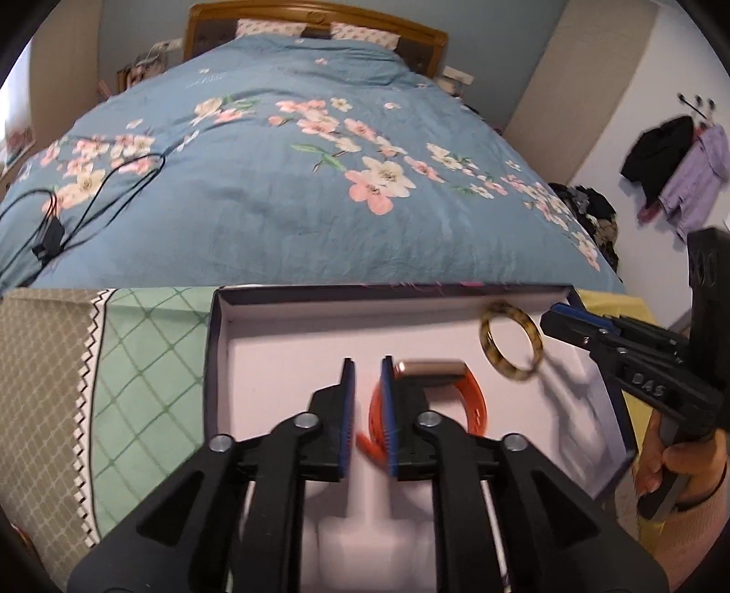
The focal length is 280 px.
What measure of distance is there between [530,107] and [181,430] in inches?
104.99

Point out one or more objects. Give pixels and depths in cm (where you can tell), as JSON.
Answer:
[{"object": "tortoiseshell bangle", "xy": [511, 340]}, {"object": "orange watch", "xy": [438, 397], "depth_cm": 15.2}, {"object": "box", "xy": [292, 329], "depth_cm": 15.5}, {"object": "floral bedspread", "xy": [292, 183], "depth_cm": 31.8}]

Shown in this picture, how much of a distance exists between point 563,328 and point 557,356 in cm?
6.6

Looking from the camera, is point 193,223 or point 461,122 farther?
point 461,122

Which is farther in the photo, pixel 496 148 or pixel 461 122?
pixel 461 122

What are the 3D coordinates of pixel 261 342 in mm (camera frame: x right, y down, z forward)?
(-59, 27, 146)

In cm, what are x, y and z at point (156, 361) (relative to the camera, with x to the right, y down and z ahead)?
(-11.7, 3.8, 12.0)

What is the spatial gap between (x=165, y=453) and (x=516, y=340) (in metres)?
0.244

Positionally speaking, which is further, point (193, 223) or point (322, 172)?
point (322, 172)

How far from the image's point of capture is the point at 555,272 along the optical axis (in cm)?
43.8

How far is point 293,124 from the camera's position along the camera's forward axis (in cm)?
40.0

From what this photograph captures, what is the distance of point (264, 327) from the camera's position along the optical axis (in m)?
0.150

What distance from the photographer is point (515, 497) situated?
4.6cm

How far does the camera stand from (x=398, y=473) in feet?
0.210

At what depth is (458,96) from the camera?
176.8 cm

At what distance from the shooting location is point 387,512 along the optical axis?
109 millimetres

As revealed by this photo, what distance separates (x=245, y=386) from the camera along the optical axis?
0.426 ft

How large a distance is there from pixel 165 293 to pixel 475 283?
0.200 metres
